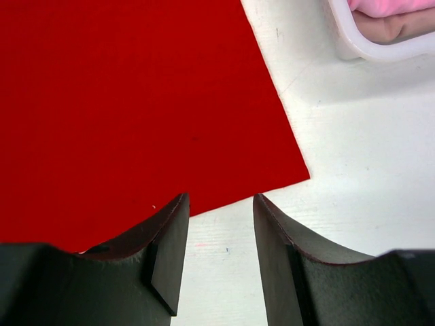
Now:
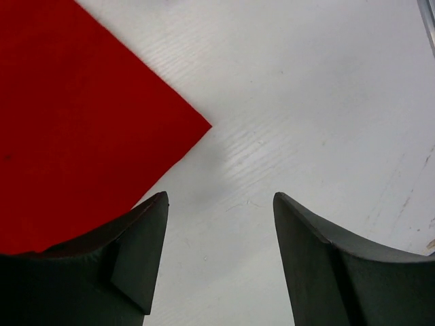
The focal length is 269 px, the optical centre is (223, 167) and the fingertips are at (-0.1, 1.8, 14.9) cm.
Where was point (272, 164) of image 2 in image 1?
[335, 222]
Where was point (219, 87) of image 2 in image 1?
[325, 158]
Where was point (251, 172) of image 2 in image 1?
[319, 220]
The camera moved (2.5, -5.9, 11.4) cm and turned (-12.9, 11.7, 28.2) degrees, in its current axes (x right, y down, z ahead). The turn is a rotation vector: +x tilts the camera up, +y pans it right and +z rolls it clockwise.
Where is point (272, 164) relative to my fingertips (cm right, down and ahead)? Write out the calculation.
In image 1: (335, 222)
Lens distortion: small
With the camera's turn undone = (335, 222) rotated by (12.9, -11.7, -28.2) degrees = (274, 119)
Disparity in y = 119 - 164 = -45 px
Pixels from centre = 119 - 167 = -48 px
Depth = (focal length · move down - pixels from centre · move ahead) / disparity = (269 · (-5.9) - (-48) · 11.4) / (-45) = (-1587.1 - (-547.2)) / (-45) = -1039.9 / (-45) = 23.1 cm
Right of the camera = (x - centre x) · depth / focal length = (272 - 223) · 23.1 / 269 = 4.2 cm
Down from the camera = (y - centre y) · depth / focal length = (164 - 167) · 23.1 / 269 = -0.3 cm
Offset = (right, down, depth) - fingertips = (4.2, -0.3, 23.1) - (-0.1, 1.8, 14.9) = (4.3, -2.1, 8.2) cm
Between the fingers? no
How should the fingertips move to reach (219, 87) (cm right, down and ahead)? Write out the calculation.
In image 1: (325, 158)
Lens distortion: small
With the camera's turn undone = (325, 158) rotated by (12.9, -11.7, -28.2) degrees = (241, 65)
Disparity in x = 241 - 219 = 22 px
Pixels from centre = 241 - 223 = 18 px
Depth = (focal length · move right - pixels from centre · move ahead) / disparity = (269 · 2.5 - 18 · 11.4) / 22 = (672.5 - 205.2) / 22 = 467.3 / 22 = 21.2 cm
Right of the camera = (x - centre x) · depth / focal length = (219 - 223) · 21.2 / 269 = -0.3 cm
Down from the camera = (y - centre y) · depth / focal length = (87 - 167) · 21.2 / 269 = -6.3 cm
Offset = (right, down, depth) - fingertips = (-0.3, -6.3, 21.2) - (-0.1, 1.8, 14.9) = (-0.2, -8.1, 6.3) cm
Between the fingers? no
